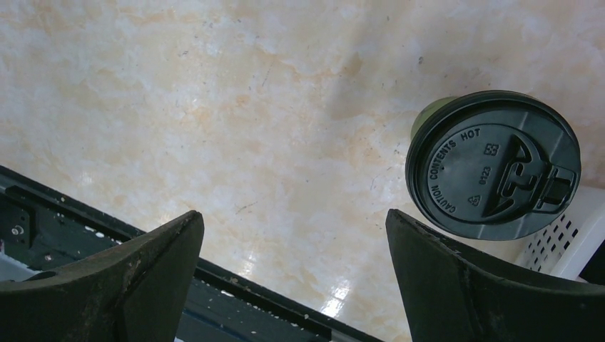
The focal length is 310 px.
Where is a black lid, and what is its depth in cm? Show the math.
Position in the image: (492, 163)
Edge pixels: (493, 90), (493, 239)
Size in the image = 239 - 90 = 149 px
Real size ≈ 8.6 cm
Depth = focal length * real size / size in the image = 310 * 8.6 / 149 = 17.9 cm
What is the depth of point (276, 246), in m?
0.360
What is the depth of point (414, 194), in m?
0.190
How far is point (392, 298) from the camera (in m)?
0.352
